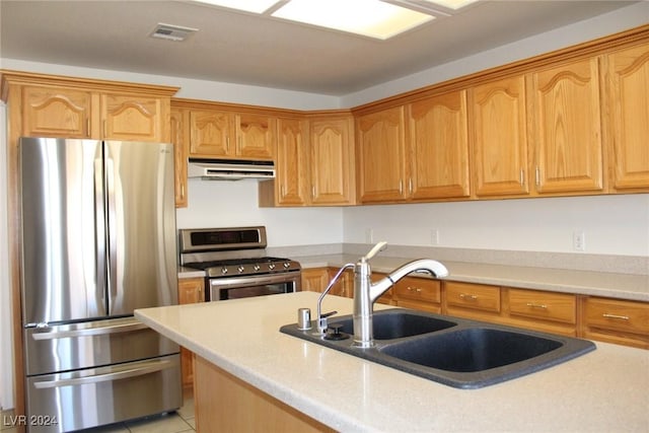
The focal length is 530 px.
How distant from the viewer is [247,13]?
2.96 metres

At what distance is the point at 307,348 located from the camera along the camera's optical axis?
153cm

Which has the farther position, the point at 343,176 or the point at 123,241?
the point at 343,176

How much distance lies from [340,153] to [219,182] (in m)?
1.09

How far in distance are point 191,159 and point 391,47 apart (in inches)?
68.8

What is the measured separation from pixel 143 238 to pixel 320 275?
1606 millimetres

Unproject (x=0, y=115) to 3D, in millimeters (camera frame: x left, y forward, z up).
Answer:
(2281, 3713, 714)

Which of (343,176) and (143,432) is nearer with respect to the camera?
(143,432)

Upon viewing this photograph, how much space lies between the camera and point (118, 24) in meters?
3.15

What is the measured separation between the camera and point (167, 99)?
3.70 m

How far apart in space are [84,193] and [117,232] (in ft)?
1.01

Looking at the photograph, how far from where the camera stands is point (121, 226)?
3.33m

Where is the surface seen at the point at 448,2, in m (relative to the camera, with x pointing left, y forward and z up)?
(-0.67, 2.84, 1.15)

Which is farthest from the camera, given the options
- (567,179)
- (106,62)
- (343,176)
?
(343,176)

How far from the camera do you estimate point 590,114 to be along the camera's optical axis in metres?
2.95

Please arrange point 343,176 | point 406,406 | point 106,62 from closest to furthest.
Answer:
1. point 406,406
2. point 106,62
3. point 343,176

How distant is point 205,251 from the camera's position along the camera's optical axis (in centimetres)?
442

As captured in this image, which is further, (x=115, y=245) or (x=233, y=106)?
(x=233, y=106)

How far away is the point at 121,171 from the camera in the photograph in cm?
335

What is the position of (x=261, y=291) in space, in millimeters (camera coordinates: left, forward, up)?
(489, 4070, -579)

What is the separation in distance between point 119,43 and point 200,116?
88cm

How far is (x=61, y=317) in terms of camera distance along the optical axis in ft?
10.3

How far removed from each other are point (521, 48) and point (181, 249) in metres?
3.00
